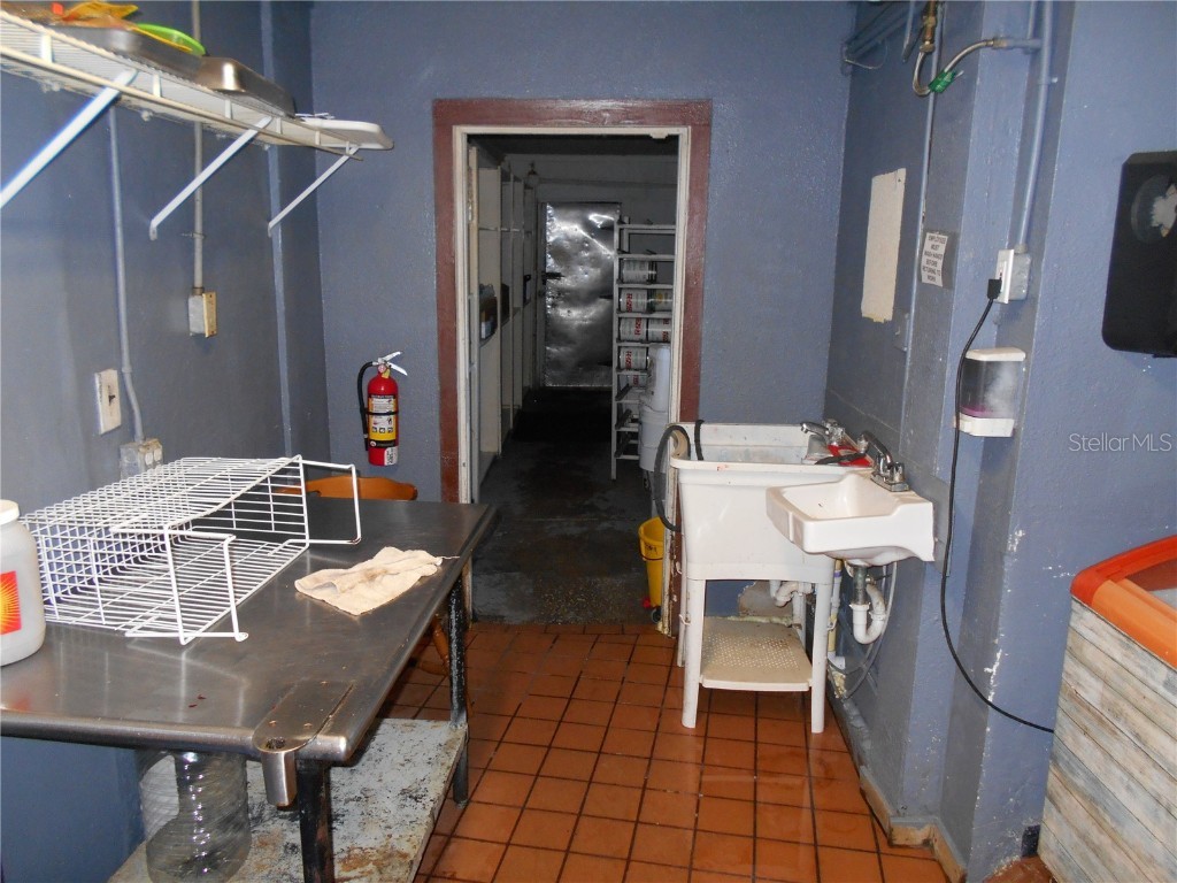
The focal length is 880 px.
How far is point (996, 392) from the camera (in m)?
1.865
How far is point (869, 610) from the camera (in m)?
2.268
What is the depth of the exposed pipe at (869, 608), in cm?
231.1
